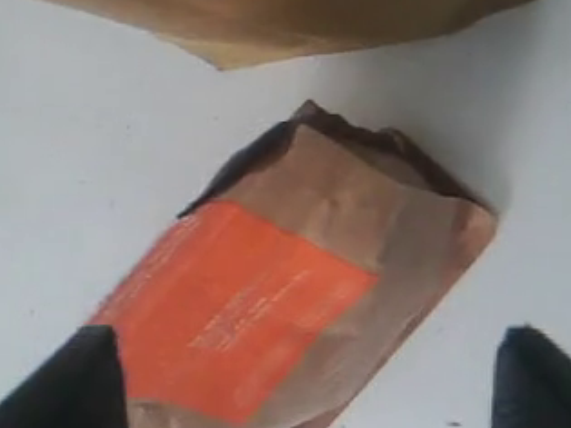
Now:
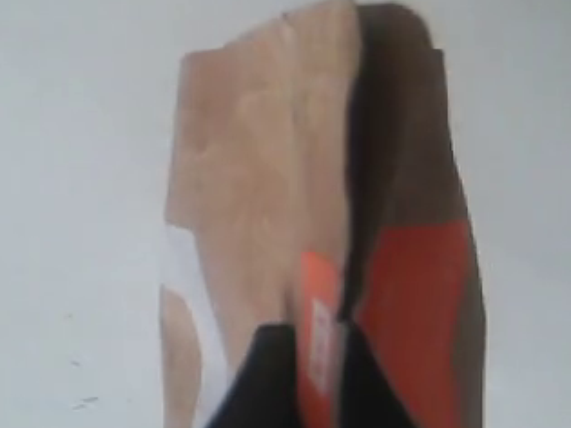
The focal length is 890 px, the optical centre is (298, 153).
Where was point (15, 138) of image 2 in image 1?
hidden
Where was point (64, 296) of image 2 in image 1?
out of view
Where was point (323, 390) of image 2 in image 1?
on the gripper
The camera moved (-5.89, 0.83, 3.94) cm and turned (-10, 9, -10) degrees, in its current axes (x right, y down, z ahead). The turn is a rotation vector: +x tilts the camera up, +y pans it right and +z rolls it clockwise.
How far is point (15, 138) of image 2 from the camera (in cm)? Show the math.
In image 1: hidden, so can't triangulate
Estimated depth ≈ 37.3 cm
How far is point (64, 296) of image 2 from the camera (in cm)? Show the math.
In image 1: out of view, so can't triangulate
Estimated depth ≈ 37.0 cm
